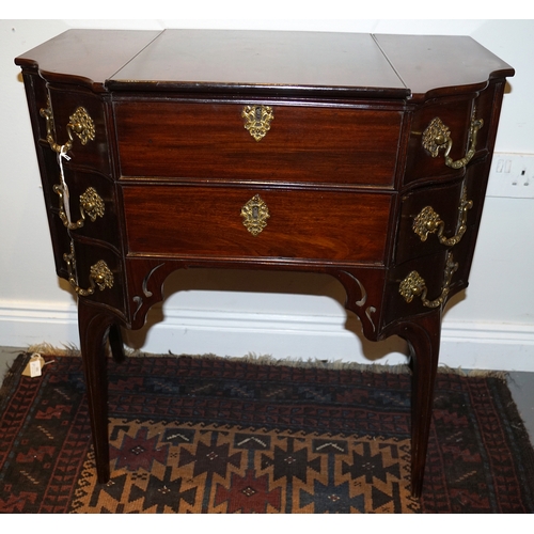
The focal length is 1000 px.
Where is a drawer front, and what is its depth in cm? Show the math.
Location: (264, 157)
Opposite edges: (119, 138), (396, 148)
Apparent size = sqrt((396 - 119)^2 + (148 - 138)^2) = 277 px
Physical size ≈ 45.4 cm
Depth = focal length * physical size / apparent size = 1000 * 45.4 / 277 = 163.9 cm
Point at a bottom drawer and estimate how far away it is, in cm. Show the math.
Location: (262, 219)
Opposite edges: (125, 215), (386, 228)
Apparent size = sqrt((386 - 125)^2 + (228 - 215)^2) = 261 px
Physical size ≈ 44.3 cm
Depth = focal length * physical size / apparent size = 1000 * 44.3 / 261 = 169.7 cm
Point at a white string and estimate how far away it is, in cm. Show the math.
Location: (63, 182)
Opposite edges: (61, 147), (68, 223)
Apparent size = sqrt((68 - 61)^2 + (223 - 147)^2) = 76 px
Physical size ≈ 12.9 cm
Depth = focal length * physical size / apparent size = 1000 * 12.9 / 76 = 169.7 cm
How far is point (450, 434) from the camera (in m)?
2.16
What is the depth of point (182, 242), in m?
1.74
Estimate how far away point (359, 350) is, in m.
2.38
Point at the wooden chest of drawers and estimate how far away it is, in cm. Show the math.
Location: (264, 175)
Opposite edges: (42, 167), (486, 179)
Apparent size = sqrt((486 - 42)^2 + (179 - 167)^2) = 444 px
Physical size ≈ 75.0 cm
Depth = focal length * physical size / apparent size = 1000 * 75.0 / 444 = 168.9 cm
